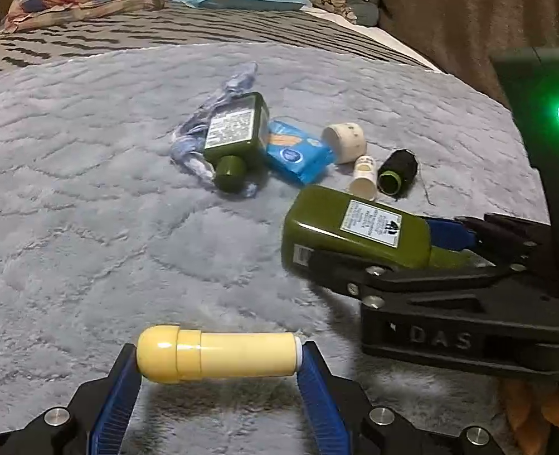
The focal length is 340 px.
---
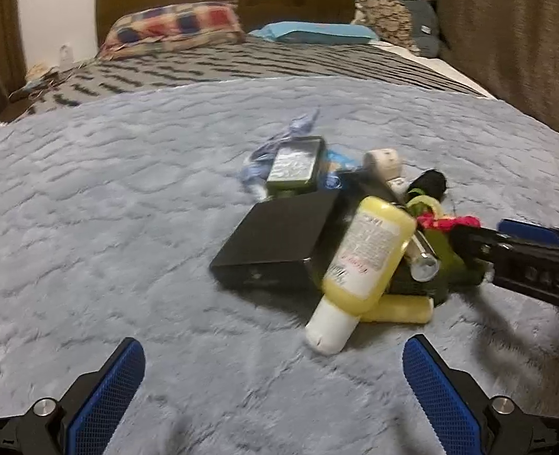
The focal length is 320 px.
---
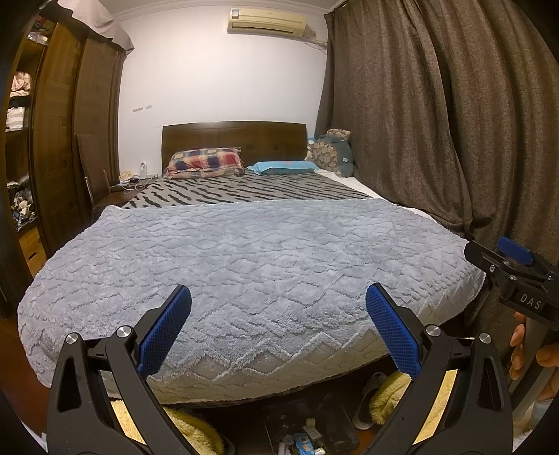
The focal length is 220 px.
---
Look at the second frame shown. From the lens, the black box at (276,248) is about 7 inches away.
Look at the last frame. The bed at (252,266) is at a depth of 19 inches.
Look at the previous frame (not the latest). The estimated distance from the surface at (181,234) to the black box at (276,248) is 4 inches.
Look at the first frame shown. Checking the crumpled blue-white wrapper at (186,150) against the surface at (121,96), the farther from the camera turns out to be the surface at (121,96).
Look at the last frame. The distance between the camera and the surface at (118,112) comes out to 60 inches.
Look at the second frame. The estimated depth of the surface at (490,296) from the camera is 7 inches.
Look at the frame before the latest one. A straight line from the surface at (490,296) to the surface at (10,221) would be 17 inches long.
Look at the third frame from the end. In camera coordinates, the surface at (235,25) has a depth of 34 inches.
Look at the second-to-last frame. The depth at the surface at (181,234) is 9 inches.
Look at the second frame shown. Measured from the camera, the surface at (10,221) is 10 inches away.
